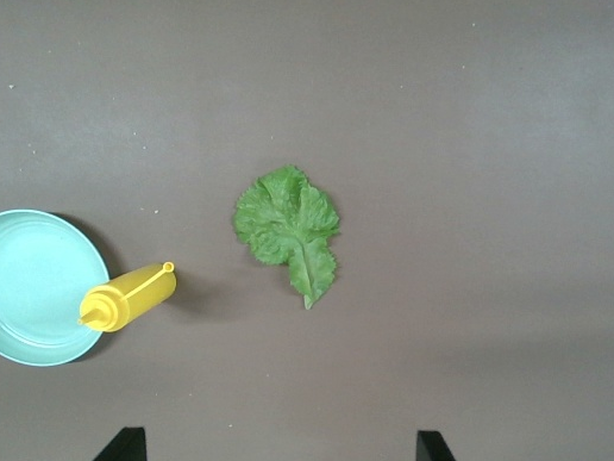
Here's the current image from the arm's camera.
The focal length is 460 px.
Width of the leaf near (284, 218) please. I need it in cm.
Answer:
The physical width of the leaf near (284, 218) comes out to 14.2 cm.
